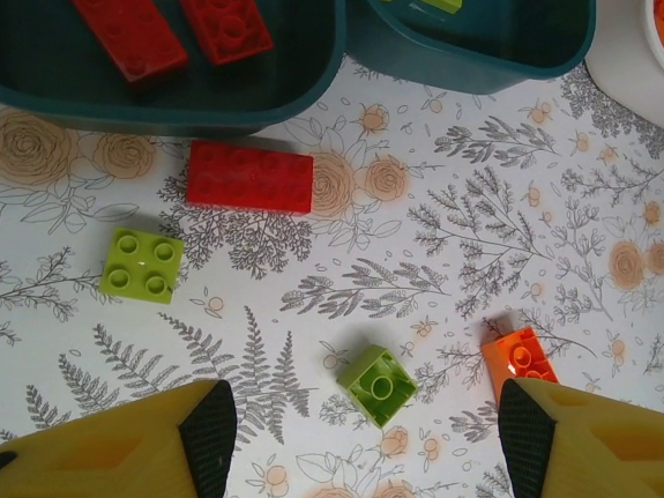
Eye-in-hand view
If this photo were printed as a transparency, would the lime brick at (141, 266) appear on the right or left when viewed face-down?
right

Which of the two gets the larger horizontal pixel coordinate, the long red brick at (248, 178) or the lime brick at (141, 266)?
the long red brick

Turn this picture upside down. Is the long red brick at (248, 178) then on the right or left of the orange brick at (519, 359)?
right

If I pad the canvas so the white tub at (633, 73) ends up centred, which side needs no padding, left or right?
left

